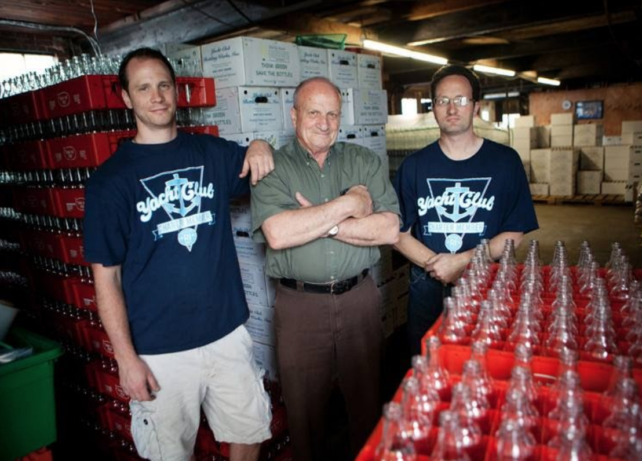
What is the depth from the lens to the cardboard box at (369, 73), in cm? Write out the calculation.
Edge pixels: (369, 54), (370, 89)
Physical size across the view ≈ 29.2 cm
Size in the image = √((370 - 369)² + (89 - 54)²) = 35 px
Focal length ≈ 470 px
Distance from the camera = focal length × physical size / size in the image = 470 × 29.2 / 35 = 392.1 cm
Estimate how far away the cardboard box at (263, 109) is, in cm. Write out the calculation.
Edge pixels: (239, 109), (282, 109)
Physical size across the view ≈ 27.5 cm
Size in the image = 282 - 239 = 43 px
Distance from the camera = focal length × physical size / size in the image = 470 × 27.5 / 43 = 300.6 cm
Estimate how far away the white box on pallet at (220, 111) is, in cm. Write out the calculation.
Edge pixels: (222, 88), (222, 135)
Physical size across the view ≈ 30.2 cm
Size in the image = 135 - 88 = 47 px
Distance from the camera = focal length × physical size / size in the image = 470 × 30.2 / 47 = 302.0 cm
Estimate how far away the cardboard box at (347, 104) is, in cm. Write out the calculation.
Edge pixels: (347, 88), (347, 125)
Physical size across the view ≈ 29.3 cm
Size in the image = 125 - 88 = 37 px
Distance from the camera = focal length × physical size / size in the image = 470 × 29.3 / 37 = 372.2 cm
